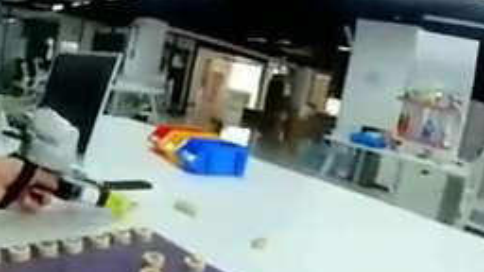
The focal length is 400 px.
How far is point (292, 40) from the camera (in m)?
5.386
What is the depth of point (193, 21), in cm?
526.0
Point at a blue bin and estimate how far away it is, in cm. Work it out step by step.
Location: (201, 157)
Opposite edges: (176, 156), (248, 156)
Size in the image = 248 - 176 = 72 px
Physical size ≈ 19.2 cm
Depth = focal length * physical size / size in the image = 400 * 19.2 / 72 = 106.7 cm
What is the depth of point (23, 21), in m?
4.909
